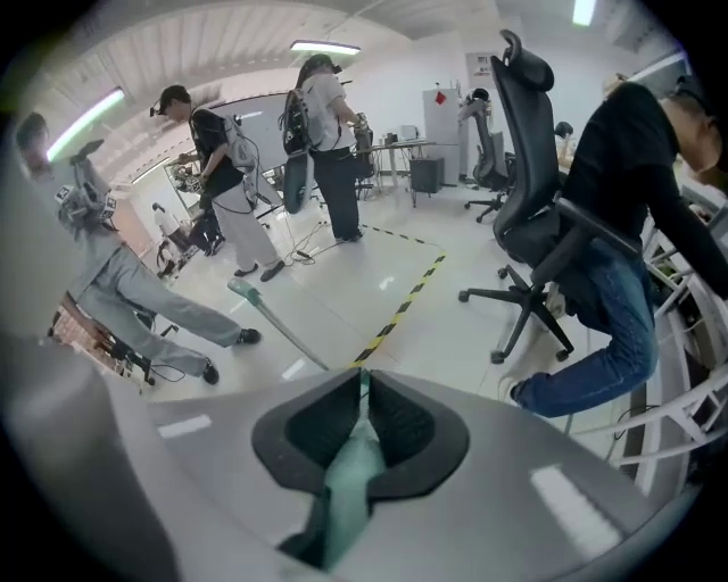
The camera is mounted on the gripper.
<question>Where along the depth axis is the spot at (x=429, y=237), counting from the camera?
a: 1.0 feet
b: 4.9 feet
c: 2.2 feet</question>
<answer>b: 4.9 feet</answer>
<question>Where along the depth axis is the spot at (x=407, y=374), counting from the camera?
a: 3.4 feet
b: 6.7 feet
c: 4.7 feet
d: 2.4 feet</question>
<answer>d: 2.4 feet</answer>
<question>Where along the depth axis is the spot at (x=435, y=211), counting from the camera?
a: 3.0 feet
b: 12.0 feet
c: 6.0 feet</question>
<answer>c: 6.0 feet</answer>
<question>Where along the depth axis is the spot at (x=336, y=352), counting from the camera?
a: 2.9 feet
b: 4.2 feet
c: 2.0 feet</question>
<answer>a: 2.9 feet</answer>
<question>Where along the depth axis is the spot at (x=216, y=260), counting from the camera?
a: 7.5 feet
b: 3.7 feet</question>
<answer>a: 7.5 feet</answer>
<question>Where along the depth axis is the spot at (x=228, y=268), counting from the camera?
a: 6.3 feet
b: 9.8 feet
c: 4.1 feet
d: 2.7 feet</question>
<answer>a: 6.3 feet</answer>
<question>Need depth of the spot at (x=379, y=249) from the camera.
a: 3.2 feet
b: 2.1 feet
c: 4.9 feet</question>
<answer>c: 4.9 feet</answer>
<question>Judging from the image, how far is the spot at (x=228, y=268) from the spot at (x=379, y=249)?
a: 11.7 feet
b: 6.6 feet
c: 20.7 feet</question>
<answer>b: 6.6 feet</answer>
